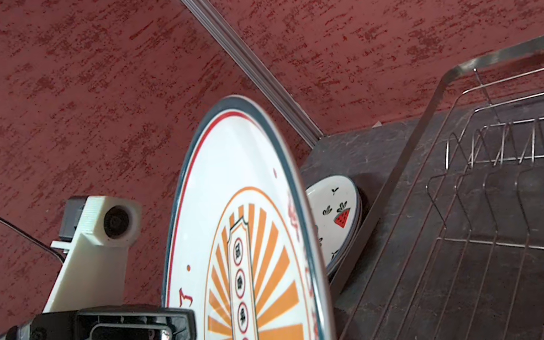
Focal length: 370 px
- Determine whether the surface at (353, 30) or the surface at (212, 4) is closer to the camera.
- the surface at (353, 30)
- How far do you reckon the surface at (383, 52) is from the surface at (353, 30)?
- 63 mm
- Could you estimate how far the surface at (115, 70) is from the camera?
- 787 mm
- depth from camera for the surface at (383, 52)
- 627 mm
